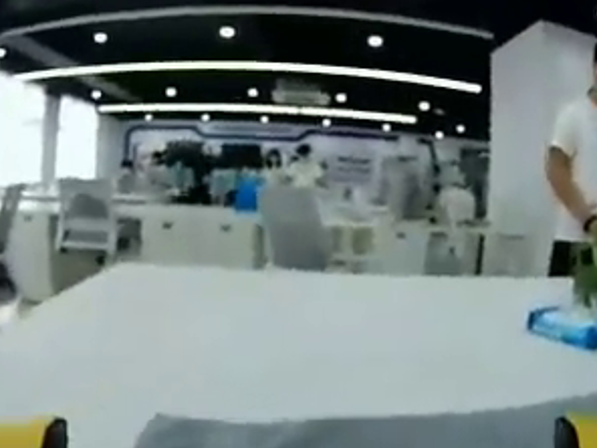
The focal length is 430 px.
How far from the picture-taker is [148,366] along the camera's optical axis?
1.730ft

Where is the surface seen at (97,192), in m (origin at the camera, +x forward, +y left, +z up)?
(2.642, 1.341, 0.220)

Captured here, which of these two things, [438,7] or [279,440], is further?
[438,7]

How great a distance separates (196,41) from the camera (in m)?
4.52

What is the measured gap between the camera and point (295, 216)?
6.511 ft

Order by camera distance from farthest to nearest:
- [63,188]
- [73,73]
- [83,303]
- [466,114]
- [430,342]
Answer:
[466,114]
[73,73]
[63,188]
[83,303]
[430,342]

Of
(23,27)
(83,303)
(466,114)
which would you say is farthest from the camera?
(466,114)

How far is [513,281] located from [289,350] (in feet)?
2.90

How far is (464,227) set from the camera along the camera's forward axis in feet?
10.43

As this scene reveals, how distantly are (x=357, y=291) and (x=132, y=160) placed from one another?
4.76 meters

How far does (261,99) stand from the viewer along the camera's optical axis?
5.26m

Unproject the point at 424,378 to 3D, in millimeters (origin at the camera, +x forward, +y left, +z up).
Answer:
(533, -170, -207)

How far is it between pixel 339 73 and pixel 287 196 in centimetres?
365.0

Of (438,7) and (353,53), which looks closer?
(438,7)

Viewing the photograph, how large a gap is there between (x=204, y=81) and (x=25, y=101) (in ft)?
7.81

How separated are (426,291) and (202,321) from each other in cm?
57.7

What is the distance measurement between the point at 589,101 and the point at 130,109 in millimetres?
5066

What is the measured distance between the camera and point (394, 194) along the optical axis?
375.9 centimetres

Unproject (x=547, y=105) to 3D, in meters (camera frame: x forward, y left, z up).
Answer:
(3.168, -2.152, 1.049)

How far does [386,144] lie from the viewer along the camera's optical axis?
5.36m

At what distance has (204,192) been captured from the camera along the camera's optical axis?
509.6 centimetres

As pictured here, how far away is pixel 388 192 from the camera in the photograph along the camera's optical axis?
12.747 ft

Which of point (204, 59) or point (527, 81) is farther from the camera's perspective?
point (204, 59)
